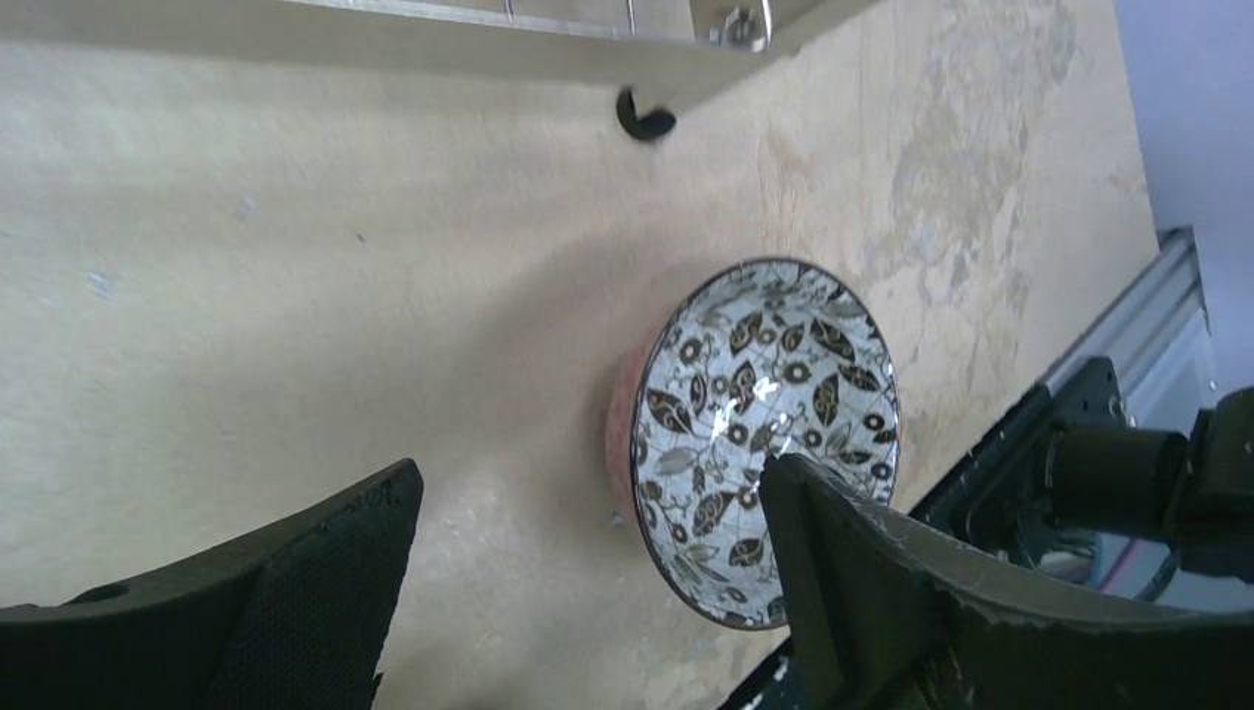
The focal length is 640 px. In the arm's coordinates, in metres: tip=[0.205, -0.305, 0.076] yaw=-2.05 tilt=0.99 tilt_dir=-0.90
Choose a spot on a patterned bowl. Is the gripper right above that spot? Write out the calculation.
Patterned bowl: at (754, 380)
Where the gripper would land: (495, 443)
Offset right in the image ≈ 0.098 m
Offset up in the image ≈ 0.022 m
Image right, in the arm's axes = (cos(yaw), sin(yaw)) = (cos(-2.05), sin(-2.05)) = (-0.461, -0.887)
Image up, in the arm's axes = (-sin(yaw), cos(yaw)) = (0.887, -0.461)
Move = offset right * image right + offset up * image up = 0.098 * (-0.461, -0.887) + 0.022 * (0.887, -0.461) = (-0.026, -0.097) m
Goal = tip + move = (0.205, -0.305) + (-0.026, -0.097) = (0.179, -0.402) m
Length of the move = sqrt((-0.026)^2 + (-0.097)^2) = 0.100 m
Lined up (within 0.02 m)? 0.100 >= 0.02, so no
